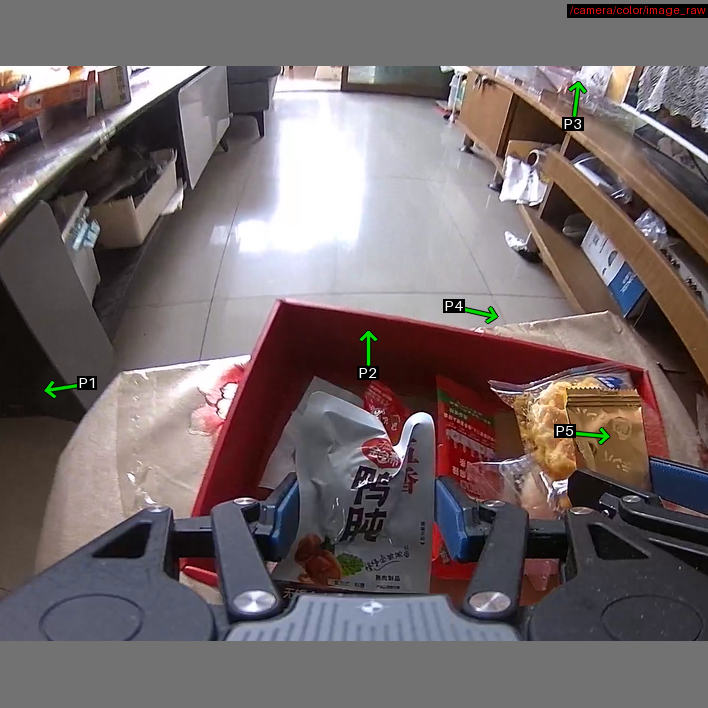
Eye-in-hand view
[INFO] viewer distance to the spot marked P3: 71.2 cm
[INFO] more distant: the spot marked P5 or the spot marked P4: the spot marked P4
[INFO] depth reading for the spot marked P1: 37.7 cm
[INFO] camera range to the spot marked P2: 26.2 cm
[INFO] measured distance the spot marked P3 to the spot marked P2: 97.5 cm
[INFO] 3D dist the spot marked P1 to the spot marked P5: 53.6 cm
